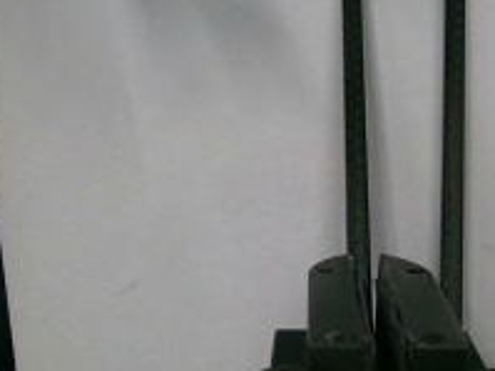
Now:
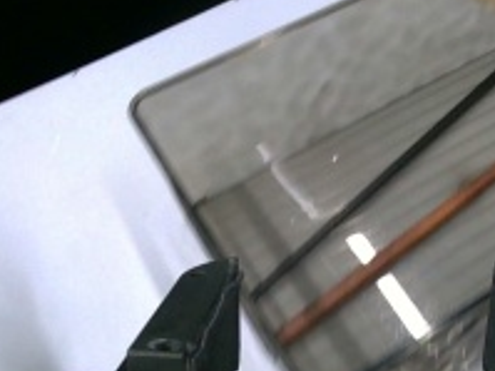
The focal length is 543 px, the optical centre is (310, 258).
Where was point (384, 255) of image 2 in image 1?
out of view
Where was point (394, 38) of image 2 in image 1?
out of view
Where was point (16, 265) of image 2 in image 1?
out of view
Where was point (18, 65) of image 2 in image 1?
out of view
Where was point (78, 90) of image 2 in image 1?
out of view
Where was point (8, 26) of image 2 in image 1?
out of view
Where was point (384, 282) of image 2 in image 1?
out of view
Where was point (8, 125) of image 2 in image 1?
out of view
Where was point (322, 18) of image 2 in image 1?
out of view
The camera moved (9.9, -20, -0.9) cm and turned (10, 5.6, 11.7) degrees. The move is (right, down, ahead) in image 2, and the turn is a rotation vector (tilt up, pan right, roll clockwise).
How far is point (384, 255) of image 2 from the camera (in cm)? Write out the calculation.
Same point in image 1: out of view, so can't triangulate
Estimated depth ≈ 25.8 cm
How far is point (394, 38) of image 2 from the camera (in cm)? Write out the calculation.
Same point in image 1: out of view, so can't triangulate
Estimated depth ≈ 28.1 cm
